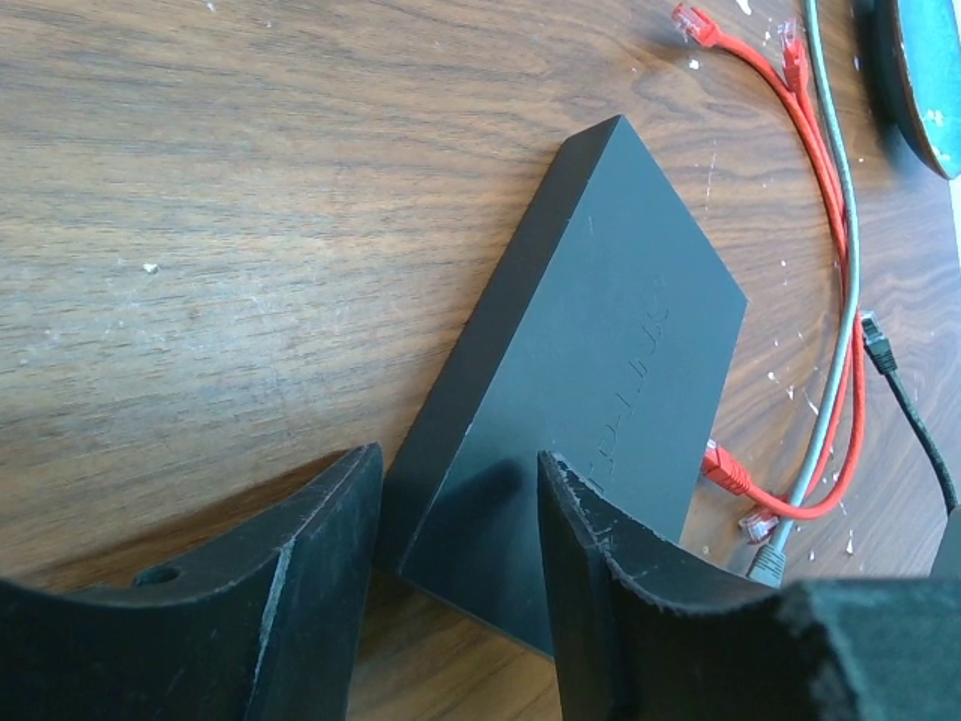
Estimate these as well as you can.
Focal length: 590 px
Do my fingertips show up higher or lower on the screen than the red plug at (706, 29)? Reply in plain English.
In the frame, the fingertips appear lower than the red plug at (706, 29).

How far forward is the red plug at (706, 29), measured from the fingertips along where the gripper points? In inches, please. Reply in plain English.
The approach-axis offset between the TCP and the red plug at (706, 29) is 7.4 in.

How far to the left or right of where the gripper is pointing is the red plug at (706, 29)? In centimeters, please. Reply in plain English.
The side-to-side move that centers the gripper on the red plug at (706, 29) is 10.1 cm to the right.

